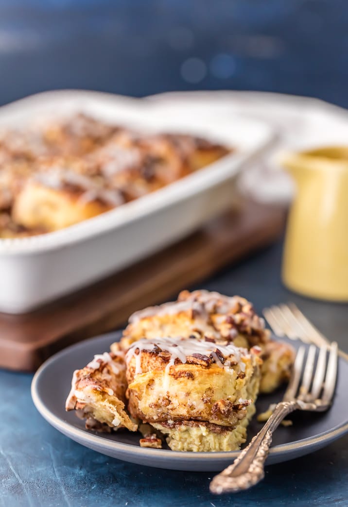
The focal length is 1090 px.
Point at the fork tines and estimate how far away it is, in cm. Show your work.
Position in the image: (293, 324)
Edge pixels: (265, 308), (329, 345)
Size in pixels = sqrt((329 - 265)^2 + (345 - 308)^2) = 74 px
Physical size ≈ 5.3 cm
Distance from the camera = focal length * physical size / size in pixels = 1090 * 5.3 / 74 = 78.1 cm
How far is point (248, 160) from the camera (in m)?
0.92
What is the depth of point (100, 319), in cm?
75.2
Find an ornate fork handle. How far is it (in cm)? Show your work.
Position in the image: (252, 456)
Edge pixels: (220, 494), (294, 400)
Size in pixels = sqrt((294 - 220)^2 + (494 - 400)^2) = 120 px
Physical size ≈ 5.6 cm
Distance from the camera = focal length * physical size / size in pixels = 1090 * 5.6 / 120 = 50.9 cm
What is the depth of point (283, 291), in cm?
85.9
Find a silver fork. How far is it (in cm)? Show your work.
Position in the image: (290, 402)
Edge pixels: (220, 494), (336, 343)
Size in pixels = sqrt((336 - 220)^2 + (494 - 343)^2) = 190 px
Physical size ≈ 10.4 cm
Distance from the camera = focal length * physical size / size in pixels = 1090 * 10.4 / 190 = 59.7 cm
